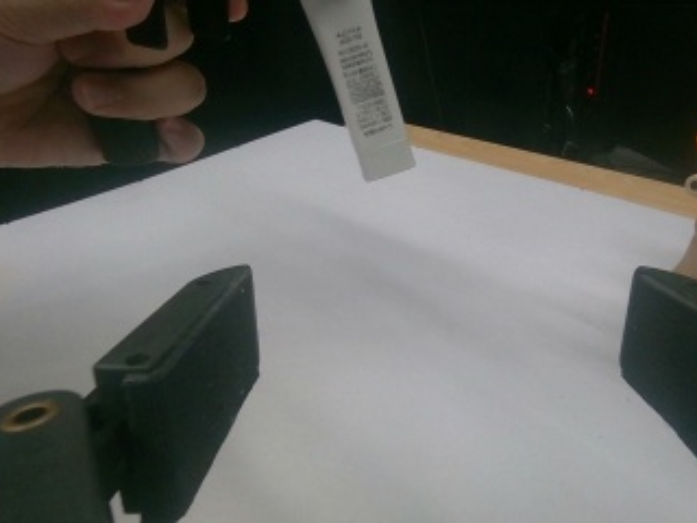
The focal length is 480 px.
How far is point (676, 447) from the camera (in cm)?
20.5
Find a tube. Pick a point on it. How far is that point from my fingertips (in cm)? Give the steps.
Where the fingertips would meet: pixel (425, 289), depth ≈ 11.2 cm
Tube: pixel (360, 88), depth ≈ 16.5 cm
Forward = object depth − fingertip depth = 16.5 − 11.2 = 5.3 cm
Right of the fingertips ≈ -1.9 cm
Down from the fingertips ≈ -6.7 cm
Straight-line distance = √(forward² + right² + down²) = √(5.3² + (-1.9)² + (-6.7)²) = 8.8 cm
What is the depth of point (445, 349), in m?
0.269
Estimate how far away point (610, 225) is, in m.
0.366
